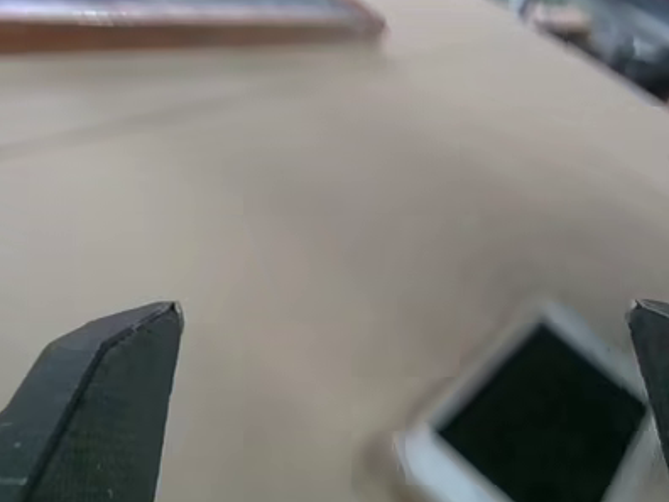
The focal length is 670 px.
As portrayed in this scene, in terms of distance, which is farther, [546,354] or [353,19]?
[353,19]

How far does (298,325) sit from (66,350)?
0.356 ft

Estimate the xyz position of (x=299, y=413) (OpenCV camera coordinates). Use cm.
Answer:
(-0.8, 3.9, 15.7)

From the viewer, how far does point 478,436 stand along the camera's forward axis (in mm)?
174

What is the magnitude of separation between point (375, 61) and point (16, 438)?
336mm

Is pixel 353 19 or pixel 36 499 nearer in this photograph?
pixel 36 499

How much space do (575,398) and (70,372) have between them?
0.17 metres

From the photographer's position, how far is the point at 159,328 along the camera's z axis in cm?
9.1

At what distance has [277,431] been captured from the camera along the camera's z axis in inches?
5.90

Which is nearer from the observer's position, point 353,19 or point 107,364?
point 107,364

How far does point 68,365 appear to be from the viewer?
0.236ft

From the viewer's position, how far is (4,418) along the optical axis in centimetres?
6.5

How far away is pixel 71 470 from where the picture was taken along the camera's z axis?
0.06 metres

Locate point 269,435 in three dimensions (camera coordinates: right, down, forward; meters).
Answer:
(-0.015, 0.042, 0.148)

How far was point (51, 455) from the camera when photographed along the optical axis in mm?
60

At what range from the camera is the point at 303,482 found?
14.2cm

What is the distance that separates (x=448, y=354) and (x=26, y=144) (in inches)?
5.44
